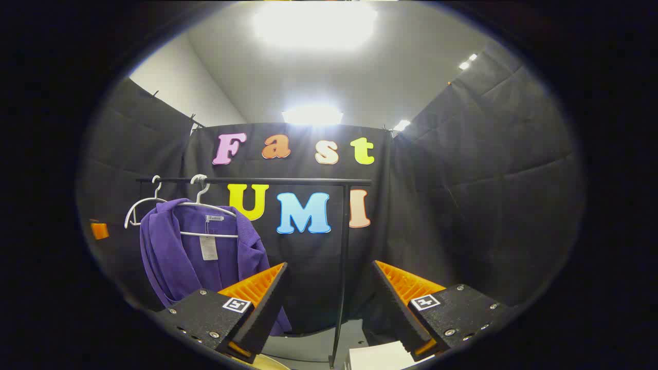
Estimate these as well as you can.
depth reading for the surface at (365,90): 7.4 ft
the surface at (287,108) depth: 9.0 ft
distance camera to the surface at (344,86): 7.2 ft
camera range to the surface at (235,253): 1.4 ft
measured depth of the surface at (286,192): 3.6 ft
